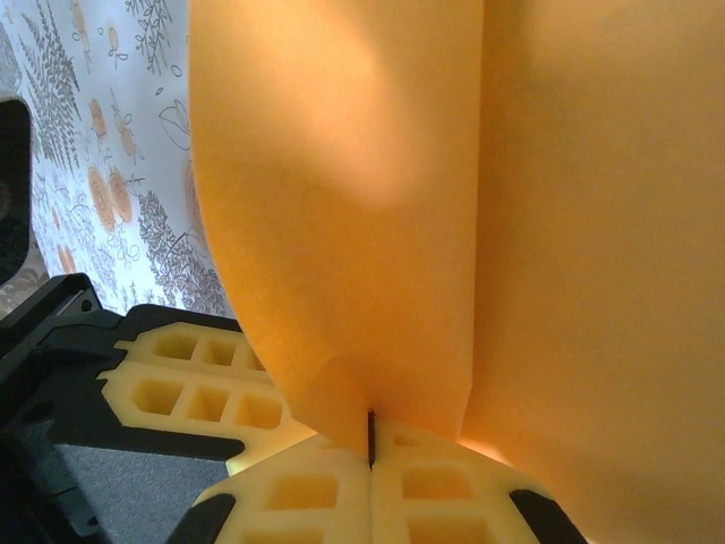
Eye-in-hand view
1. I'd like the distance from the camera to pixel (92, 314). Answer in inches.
4.8 in.
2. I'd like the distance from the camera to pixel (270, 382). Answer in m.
0.114 m.
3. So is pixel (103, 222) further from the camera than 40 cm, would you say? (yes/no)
No.
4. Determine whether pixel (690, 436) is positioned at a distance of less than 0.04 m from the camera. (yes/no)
No.
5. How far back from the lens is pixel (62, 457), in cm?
8.8 cm.
